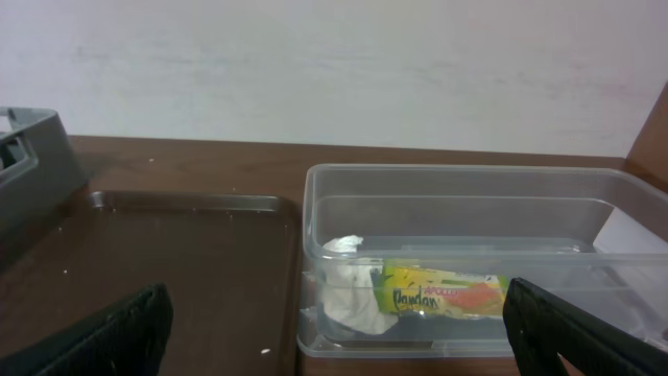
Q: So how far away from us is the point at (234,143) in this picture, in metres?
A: 0.615 metres
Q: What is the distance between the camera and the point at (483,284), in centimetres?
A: 31.1 centimetres
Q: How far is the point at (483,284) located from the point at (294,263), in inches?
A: 7.2 inches
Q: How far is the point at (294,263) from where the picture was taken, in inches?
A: 13.7 inches
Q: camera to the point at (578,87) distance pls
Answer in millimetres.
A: 577 millimetres
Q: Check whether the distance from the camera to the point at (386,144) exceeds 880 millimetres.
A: No
